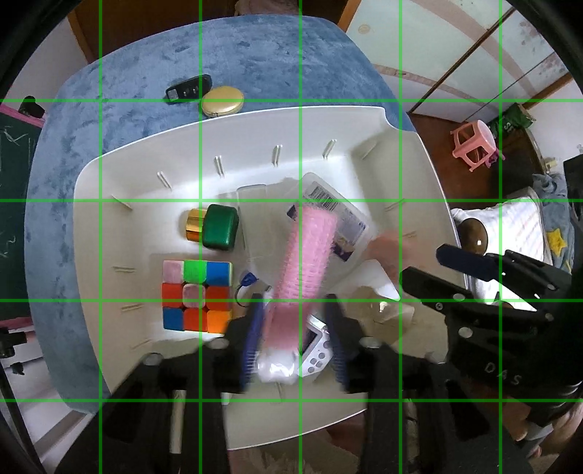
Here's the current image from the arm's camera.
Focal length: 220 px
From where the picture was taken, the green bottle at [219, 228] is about 18 cm away.
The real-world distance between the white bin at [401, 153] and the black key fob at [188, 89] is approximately 26 cm.
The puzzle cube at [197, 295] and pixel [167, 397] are 10 cm apart.
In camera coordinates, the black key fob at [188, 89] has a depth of 21 cm.
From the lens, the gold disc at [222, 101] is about 22 cm away.
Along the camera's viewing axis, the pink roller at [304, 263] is 11 cm out.
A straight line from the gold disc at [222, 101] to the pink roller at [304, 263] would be 23 cm long.
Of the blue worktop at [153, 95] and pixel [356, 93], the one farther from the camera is pixel [356, 93].
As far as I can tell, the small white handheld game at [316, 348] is 19 cm from the camera.
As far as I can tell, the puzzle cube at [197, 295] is 15 cm from the camera.
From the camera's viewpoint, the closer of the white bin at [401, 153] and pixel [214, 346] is pixel [214, 346].
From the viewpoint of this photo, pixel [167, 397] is 5 cm away.
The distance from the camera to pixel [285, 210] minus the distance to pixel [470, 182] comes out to -102 cm.
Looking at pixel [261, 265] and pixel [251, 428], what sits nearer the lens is pixel [251, 428].
